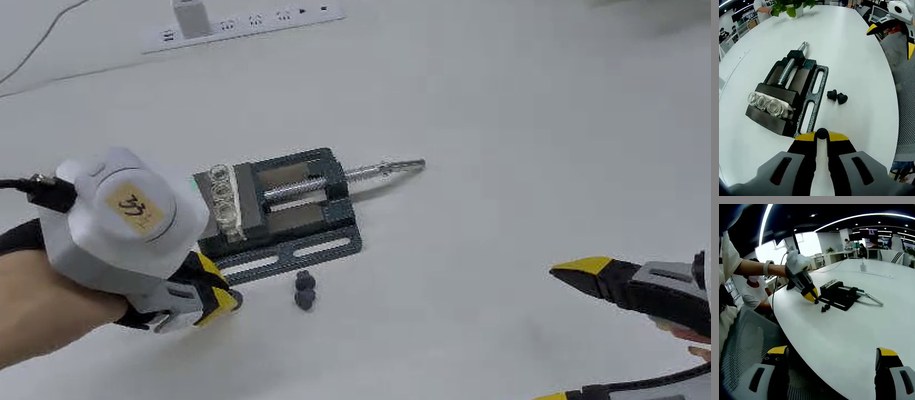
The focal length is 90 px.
- What distance is the loose stoppers located at 825,308 from the camera at, in cm? Roughly is fine.
- 29 centimetres.
- What depth does the camera see point 797,311 at, in cm? Roughly is fine.
- 34 centimetres.
- Which sits further from the lens, the table located at 878,322 or point 859,354?
- The table located at 878,322.
- Can you measure point 859,354 to the table located at 878,322, in cm? Roughly is fine.
- 10 centimetres.
- How far off is point 833,282 from whoever took this picture, in cm? Roughly is fine.
- 34 centimetres.
- Tell me the distance from the viewpoint to the vise located at 840,296. [cm] Roughly is fine.
- 29 centimetres.
